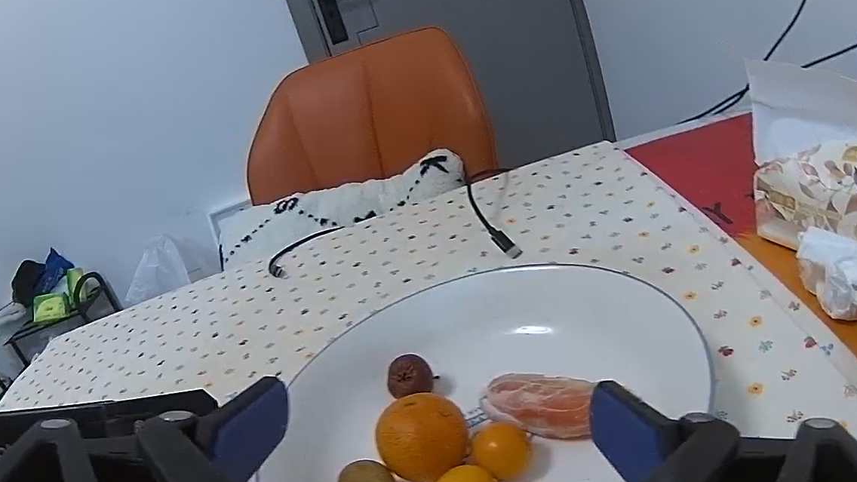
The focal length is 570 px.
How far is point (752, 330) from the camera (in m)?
0.260
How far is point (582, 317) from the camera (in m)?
0.291
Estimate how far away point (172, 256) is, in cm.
160.6
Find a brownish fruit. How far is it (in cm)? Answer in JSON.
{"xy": [410, 375], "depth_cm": 28.8}
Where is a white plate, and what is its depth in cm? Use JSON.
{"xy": [569, 320], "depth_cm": 29.6}
